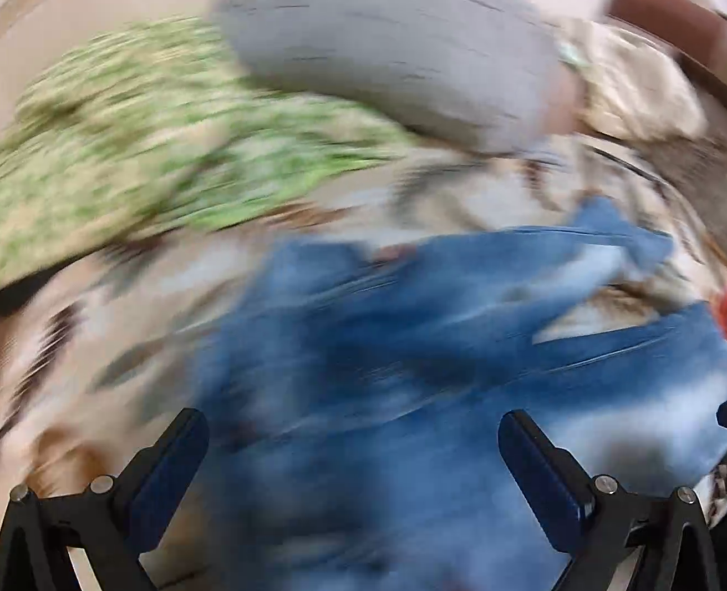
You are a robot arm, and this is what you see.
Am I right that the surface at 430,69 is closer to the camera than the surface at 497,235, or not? No.
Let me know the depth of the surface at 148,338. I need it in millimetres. About 260mm.
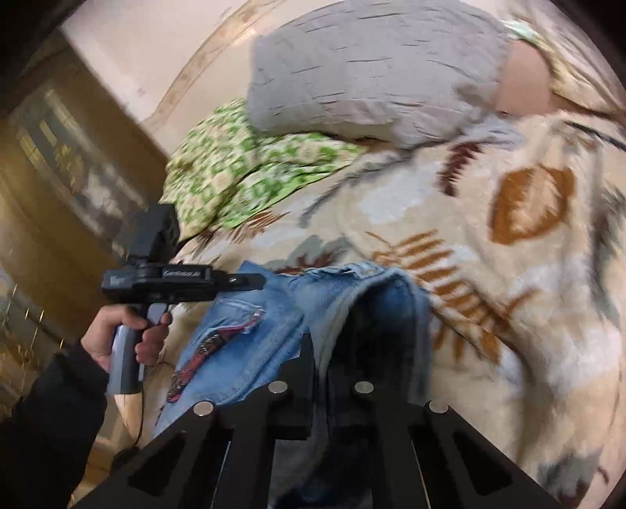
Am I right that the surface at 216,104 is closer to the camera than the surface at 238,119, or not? No.
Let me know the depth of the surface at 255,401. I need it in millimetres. About 71mm.
